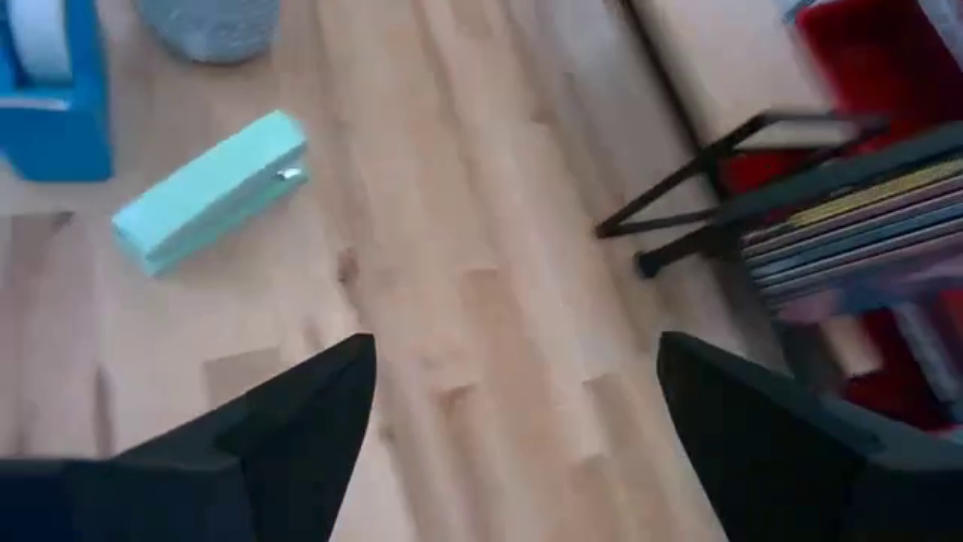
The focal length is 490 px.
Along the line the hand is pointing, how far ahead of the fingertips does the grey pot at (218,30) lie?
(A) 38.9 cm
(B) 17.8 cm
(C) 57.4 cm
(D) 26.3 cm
(D)
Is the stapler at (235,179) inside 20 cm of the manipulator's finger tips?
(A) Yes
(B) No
(B)
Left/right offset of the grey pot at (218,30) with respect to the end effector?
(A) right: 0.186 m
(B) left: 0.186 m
(B)
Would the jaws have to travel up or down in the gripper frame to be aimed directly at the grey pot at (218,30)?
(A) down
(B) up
(B)
